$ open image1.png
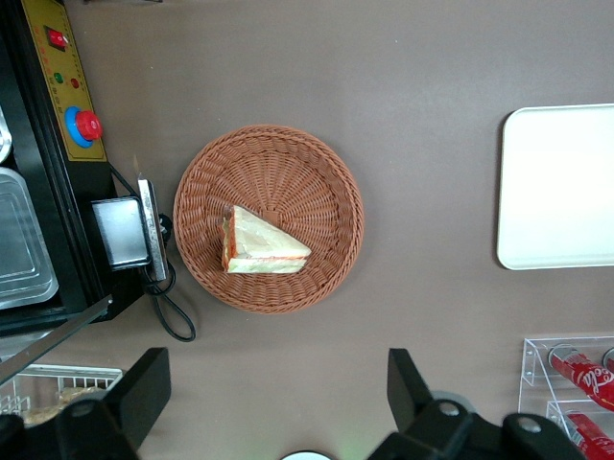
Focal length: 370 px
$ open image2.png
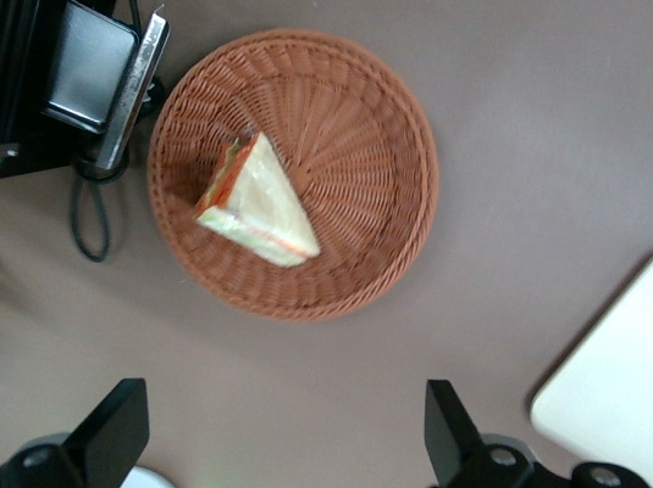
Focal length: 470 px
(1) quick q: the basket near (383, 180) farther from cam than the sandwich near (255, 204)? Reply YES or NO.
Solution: YES
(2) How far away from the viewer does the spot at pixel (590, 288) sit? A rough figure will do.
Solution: Approximately 533 mm.
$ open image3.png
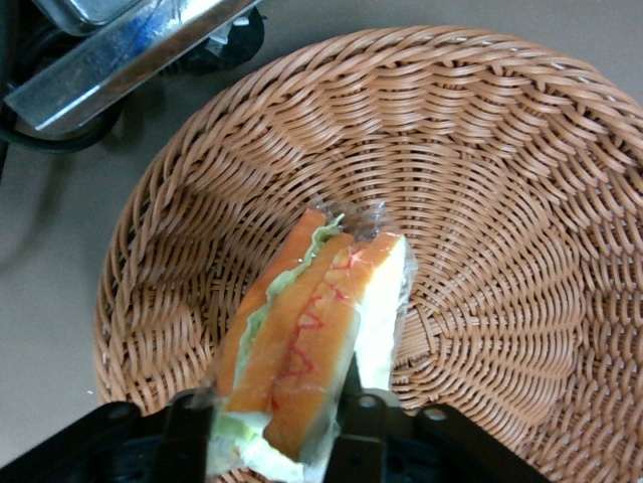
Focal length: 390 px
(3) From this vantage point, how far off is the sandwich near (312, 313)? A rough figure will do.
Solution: Roughly 137 mm.
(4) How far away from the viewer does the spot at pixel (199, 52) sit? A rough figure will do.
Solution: Looks like 183 mm.
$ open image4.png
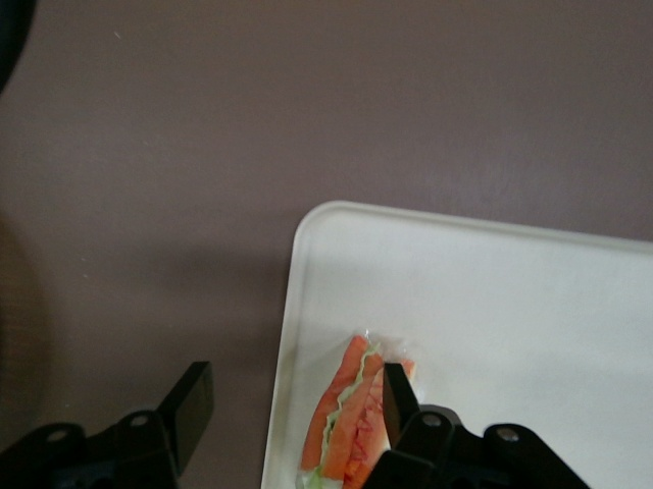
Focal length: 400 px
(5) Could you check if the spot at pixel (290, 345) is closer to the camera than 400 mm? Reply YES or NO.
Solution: YES
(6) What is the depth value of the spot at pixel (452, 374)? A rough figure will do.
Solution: Its depth is about 297 mm.
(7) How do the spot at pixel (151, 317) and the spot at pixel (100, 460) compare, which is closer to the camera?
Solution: Should be the spot at pixel (100, 460).
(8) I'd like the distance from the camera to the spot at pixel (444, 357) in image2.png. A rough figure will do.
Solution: Estimated at 569 mm.
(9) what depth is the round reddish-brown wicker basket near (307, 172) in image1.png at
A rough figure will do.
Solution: 591 mm from the camera.
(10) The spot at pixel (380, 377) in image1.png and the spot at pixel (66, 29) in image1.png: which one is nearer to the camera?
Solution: The spot at pixel (66, 29) in image1.png is nearer the lens.
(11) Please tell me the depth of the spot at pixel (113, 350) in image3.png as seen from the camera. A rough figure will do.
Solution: Somewhere near 172 mm.
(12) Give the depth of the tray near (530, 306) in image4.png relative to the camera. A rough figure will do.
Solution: It's roughly 288 mm from the lens.
